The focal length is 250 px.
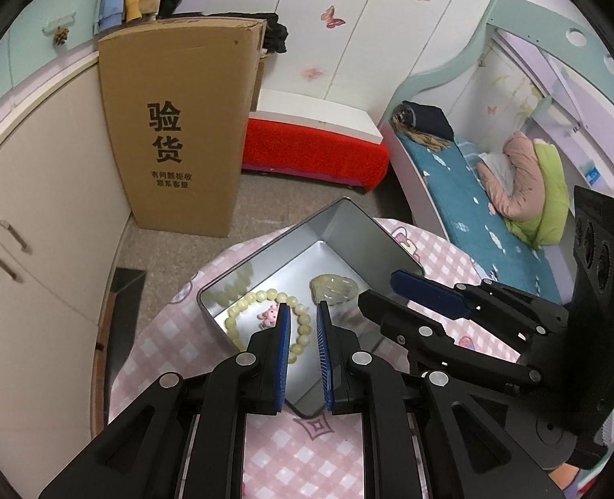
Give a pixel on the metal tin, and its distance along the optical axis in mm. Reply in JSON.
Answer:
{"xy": [379, 239], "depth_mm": 200}

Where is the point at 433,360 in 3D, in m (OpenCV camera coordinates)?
(0.054, 0.047, 0.088)

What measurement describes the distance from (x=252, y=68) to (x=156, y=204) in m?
0.616

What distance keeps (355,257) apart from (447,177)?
1120 mm

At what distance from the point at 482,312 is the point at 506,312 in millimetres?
16

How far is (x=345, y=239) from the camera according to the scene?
23.2cm

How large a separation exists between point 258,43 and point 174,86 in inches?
10.75

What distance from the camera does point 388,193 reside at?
1512 millimetres

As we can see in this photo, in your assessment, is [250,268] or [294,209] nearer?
[250,268]

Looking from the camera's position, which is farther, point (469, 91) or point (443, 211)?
point (469, 91)

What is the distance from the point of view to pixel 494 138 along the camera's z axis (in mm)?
1358

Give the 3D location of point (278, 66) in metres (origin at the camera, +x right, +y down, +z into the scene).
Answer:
(-0.142, -0.950, 1.021)

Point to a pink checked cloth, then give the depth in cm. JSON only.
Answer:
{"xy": [305, 459], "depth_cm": 14.0}

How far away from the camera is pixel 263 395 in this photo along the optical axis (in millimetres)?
63

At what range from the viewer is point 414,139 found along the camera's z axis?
3.734 feet

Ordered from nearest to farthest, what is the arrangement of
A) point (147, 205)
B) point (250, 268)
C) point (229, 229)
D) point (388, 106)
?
point (250, 268)
point (147, 205)
point (229, 229)
point (388, 106)

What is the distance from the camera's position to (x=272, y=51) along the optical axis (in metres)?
0.809

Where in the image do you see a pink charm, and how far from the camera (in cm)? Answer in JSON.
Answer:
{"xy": [268, 318], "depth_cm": 19.3}

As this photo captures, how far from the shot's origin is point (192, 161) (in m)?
0.694

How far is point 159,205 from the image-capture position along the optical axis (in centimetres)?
83.4
